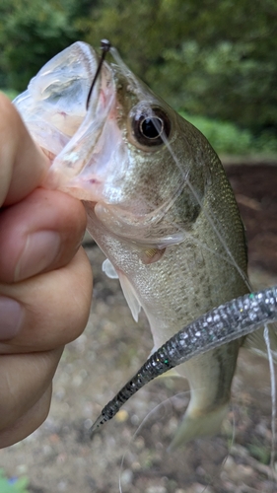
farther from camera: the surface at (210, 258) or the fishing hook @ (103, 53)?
The surface at (210, 258)
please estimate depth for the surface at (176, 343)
14.0 centimetres
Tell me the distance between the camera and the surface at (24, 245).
13.6 centimetres
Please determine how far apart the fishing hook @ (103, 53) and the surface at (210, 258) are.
7.9 centimetres
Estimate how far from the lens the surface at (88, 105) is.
14.7 centimetres
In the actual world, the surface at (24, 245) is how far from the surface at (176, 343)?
4.4 centimetres
